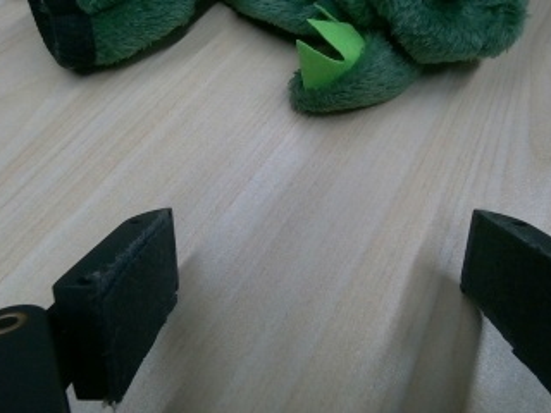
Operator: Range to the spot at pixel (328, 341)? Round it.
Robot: Somewhere near 10 centimeters.
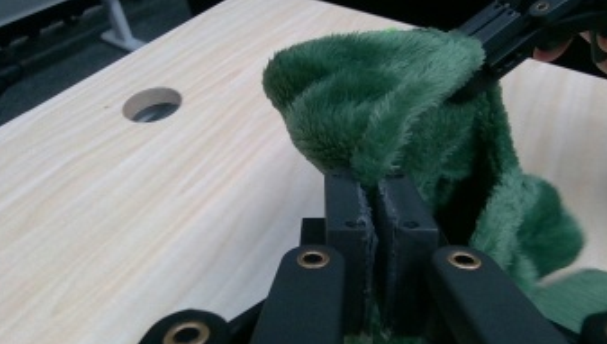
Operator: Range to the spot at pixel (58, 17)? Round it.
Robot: Somewhere near 182 centimeters.
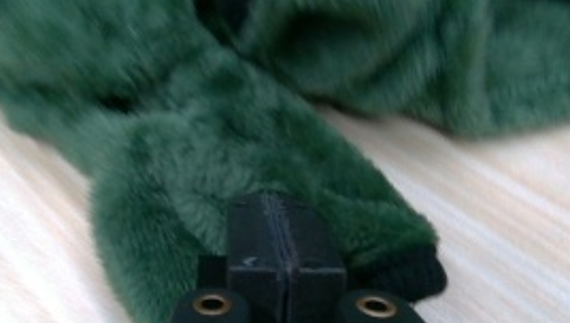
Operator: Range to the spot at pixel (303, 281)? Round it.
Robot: Somewhere near 7 centimeters.
